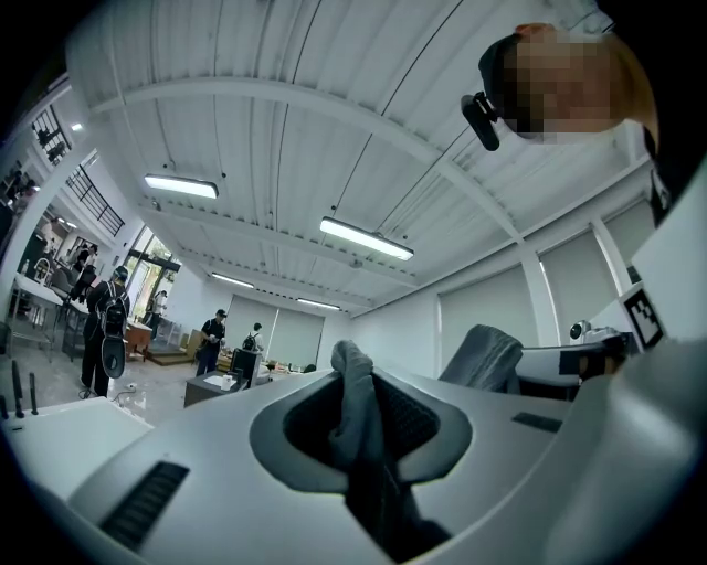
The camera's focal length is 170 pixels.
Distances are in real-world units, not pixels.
The vector from the spot at pixel [273, 192] to the spot at pixel [348, 163] has a length of 1.00 m.
Measured from the camera, the spot at pixel [278, 311] is 4.93 m away.
In this photo, of the spot at pixel [273, 192] and the spot at pixel [245, 215], the one closer to the camera is the spot at pixel [273, 192].
